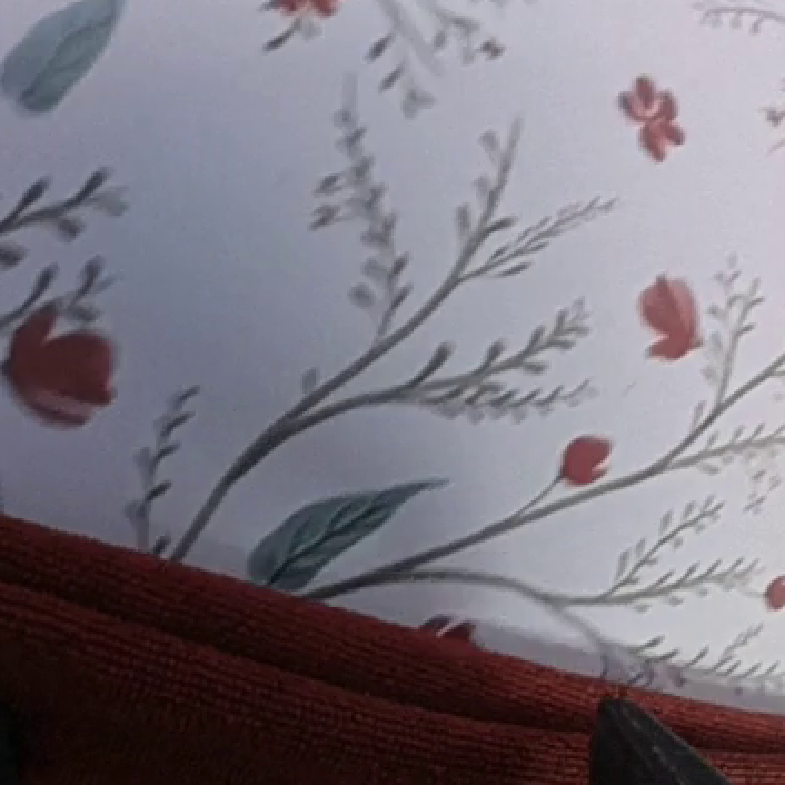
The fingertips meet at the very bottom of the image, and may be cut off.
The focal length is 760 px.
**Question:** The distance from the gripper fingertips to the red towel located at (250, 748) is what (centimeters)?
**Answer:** approximately 1.0 centimeters

